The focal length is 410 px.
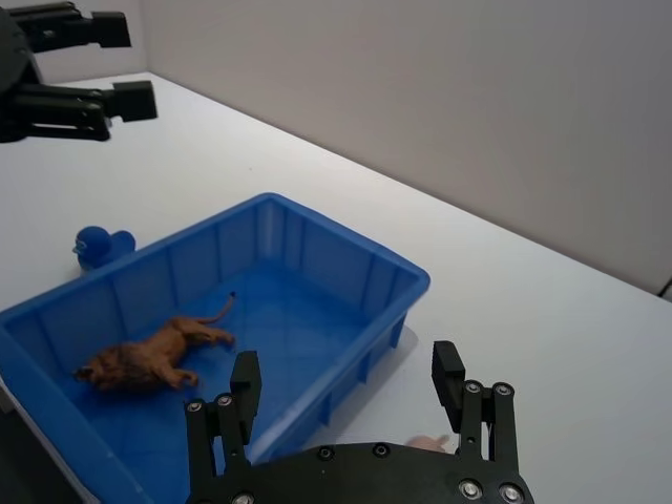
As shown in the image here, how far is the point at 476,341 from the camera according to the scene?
14.54 inches

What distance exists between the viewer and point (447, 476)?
102 millimetres

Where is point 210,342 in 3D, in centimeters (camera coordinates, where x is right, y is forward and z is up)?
(-9.8, 31.8, -7.0)

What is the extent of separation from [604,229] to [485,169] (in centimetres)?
15.5

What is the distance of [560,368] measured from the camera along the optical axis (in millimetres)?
359

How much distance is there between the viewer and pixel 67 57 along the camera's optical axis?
0.719m

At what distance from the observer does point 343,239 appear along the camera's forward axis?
34.7 centimetres

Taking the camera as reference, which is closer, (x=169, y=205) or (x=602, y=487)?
(x=602, y=487)

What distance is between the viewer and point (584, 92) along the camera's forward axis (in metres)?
0.434

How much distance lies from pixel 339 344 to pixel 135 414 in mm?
155

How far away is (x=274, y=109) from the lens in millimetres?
690

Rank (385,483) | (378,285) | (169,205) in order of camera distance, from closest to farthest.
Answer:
(385,483) < (378,285) < (169,205)

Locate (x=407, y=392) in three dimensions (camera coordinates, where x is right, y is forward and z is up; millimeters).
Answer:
(54, 317, -108)

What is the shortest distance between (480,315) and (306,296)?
6.67 inches

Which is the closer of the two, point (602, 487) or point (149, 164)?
point (602, 487)

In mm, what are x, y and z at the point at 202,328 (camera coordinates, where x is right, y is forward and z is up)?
(-100, 304, -56)

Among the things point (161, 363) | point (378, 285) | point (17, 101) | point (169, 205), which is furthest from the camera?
point (169, 205)

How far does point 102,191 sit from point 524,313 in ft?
1.579

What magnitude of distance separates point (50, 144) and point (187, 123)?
0.628 ft

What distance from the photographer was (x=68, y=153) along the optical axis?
52.7 centimetres

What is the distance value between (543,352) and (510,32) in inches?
13.42

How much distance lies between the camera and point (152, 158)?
21.78 inches

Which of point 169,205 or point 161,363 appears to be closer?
point 161,363
